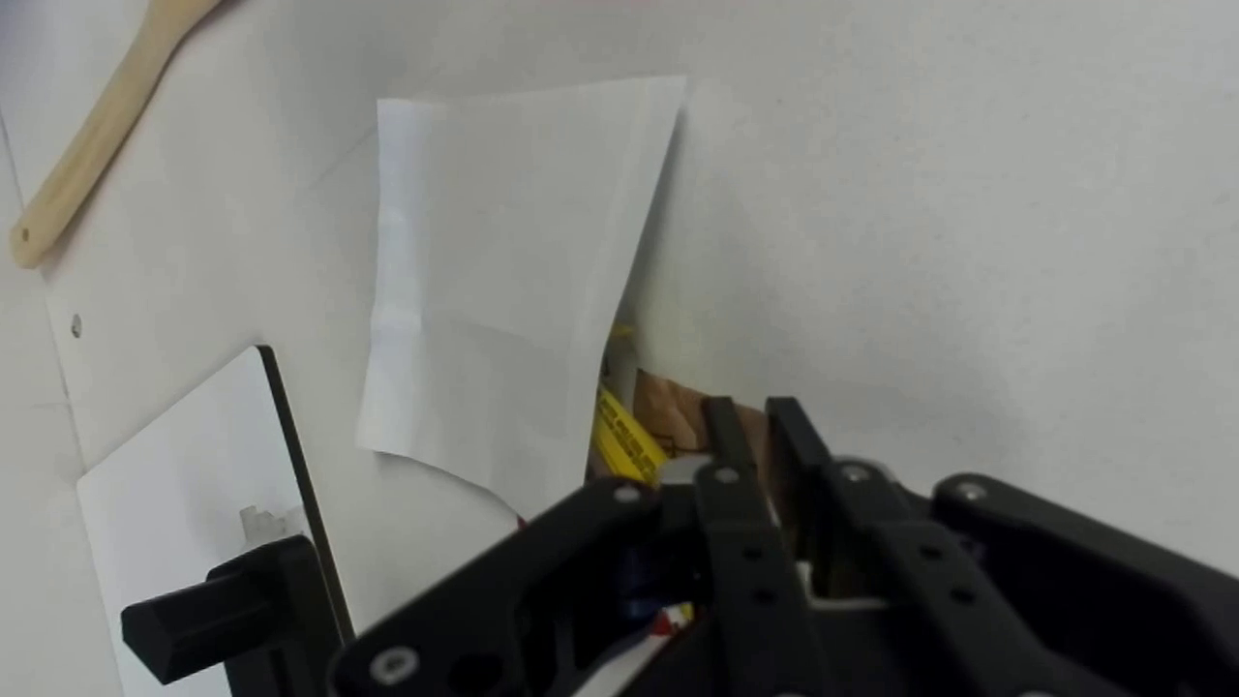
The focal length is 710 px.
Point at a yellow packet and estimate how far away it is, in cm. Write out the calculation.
Pixel: (628, 439)
Edges: (602, 456), (639, 423)
Size in pixels = sqrt((639 - 602)^2 + (456 - 423)^2) = 50 px
Real size: about 1.3 cm
Distance = focal length * real size / size in pixels = 710 * 1.3 / 50 = 18.5 cm
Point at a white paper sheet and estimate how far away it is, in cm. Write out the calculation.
Pixel: (503, 261)
Edges: (433, 465), (535, 92)
Size in pixels = sqrt((535 - 433)^2 + (465 - 92)^2) = 387 px
Real size: about 12.6 cm
Distance = focal length * real size / size in pixels = 710 * 12.6 / 387 = 23.1 cm
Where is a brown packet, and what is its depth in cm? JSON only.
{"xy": [668, 415], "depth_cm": 18.2}
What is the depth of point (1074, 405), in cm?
14.5
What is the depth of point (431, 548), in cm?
24.9
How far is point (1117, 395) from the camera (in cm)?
14.1
